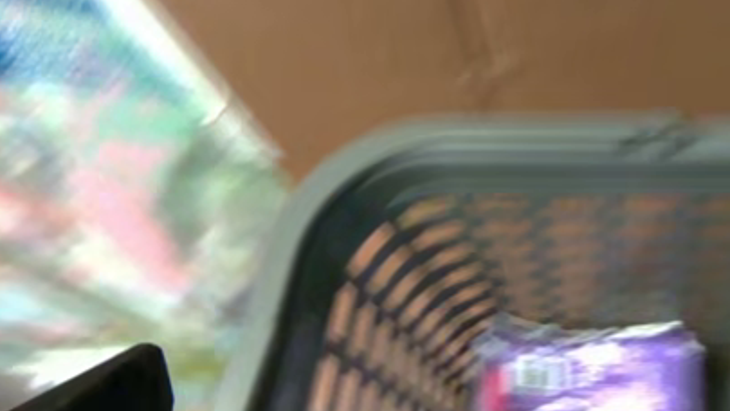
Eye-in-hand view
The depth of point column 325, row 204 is 27.5 centimetres.
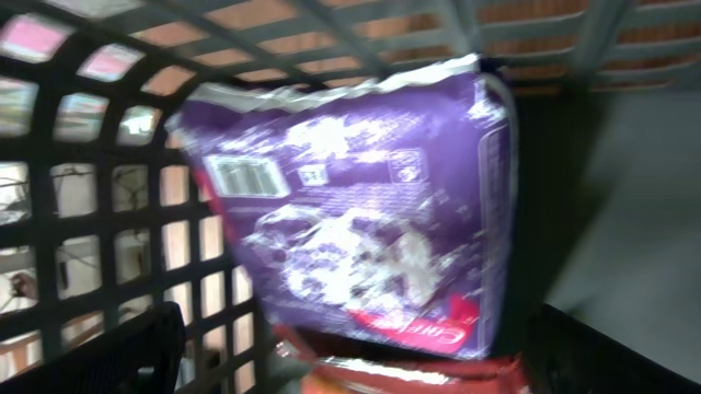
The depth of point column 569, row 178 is 17.0 centimetres.
